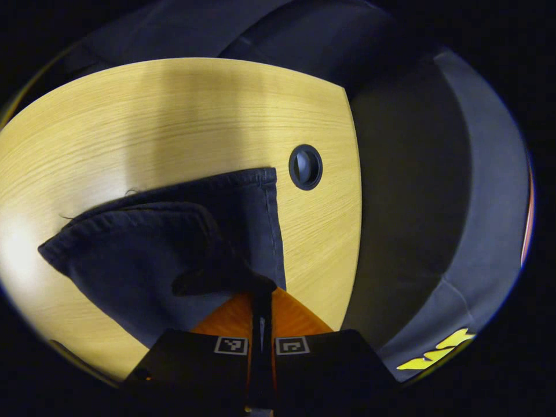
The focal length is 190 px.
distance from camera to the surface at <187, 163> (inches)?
5.7 inches.
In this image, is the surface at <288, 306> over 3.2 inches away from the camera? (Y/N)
Y.
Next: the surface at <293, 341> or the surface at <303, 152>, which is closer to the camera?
The surface at <293, 341>.
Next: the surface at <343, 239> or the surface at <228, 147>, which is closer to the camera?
The surface at <228, 147>.
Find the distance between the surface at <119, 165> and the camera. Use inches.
4.1 inches.
